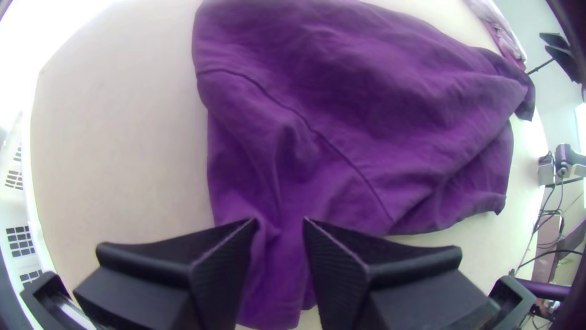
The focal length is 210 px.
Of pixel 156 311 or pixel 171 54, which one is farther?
pixel 171 54

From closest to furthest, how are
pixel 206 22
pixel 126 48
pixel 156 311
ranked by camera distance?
pixel 156 311
pixel 206 22
pixel 126 48

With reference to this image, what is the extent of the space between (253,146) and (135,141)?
10.8 cm

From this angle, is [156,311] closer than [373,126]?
Yes

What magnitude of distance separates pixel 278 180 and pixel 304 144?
2.9 centimetres

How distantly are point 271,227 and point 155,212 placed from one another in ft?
0.30

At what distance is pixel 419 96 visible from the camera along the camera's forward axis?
12.9 centimetres

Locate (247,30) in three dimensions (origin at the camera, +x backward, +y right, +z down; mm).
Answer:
(-133, -23, -105)

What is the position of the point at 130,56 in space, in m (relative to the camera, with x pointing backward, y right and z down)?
(-0.159, -0.156, -0.119)

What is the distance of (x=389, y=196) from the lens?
12.7 cm

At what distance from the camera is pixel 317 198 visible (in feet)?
0.43

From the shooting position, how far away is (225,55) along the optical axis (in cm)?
12.9

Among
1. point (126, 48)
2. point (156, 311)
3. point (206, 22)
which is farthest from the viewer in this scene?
point (126, 48)

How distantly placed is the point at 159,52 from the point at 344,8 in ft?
0.58

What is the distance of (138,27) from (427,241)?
1.265 feet

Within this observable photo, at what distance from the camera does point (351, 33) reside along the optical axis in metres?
0.14

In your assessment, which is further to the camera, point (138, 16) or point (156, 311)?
point (138, 16)

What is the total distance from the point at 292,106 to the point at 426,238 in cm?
16.9

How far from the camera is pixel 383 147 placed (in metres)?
0.14

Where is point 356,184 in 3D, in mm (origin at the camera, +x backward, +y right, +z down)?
(-131, 51, 10)

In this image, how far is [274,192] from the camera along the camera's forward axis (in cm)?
13.0

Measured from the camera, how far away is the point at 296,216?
131mm

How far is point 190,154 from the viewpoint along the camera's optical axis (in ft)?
0.49
